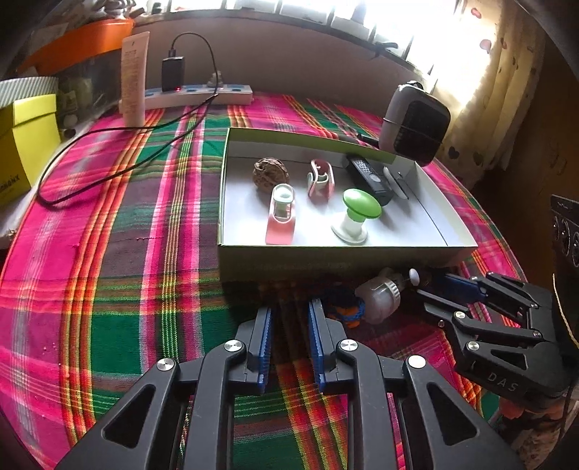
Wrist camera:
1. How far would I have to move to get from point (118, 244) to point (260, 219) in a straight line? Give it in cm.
11.2 centimetres
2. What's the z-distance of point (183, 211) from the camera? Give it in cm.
15.9 centimetres
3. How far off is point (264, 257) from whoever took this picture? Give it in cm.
11.6 centimetres
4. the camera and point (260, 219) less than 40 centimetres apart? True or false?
True
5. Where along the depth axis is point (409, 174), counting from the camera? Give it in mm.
265 millimetres
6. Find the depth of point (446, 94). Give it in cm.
48.8 centimetres
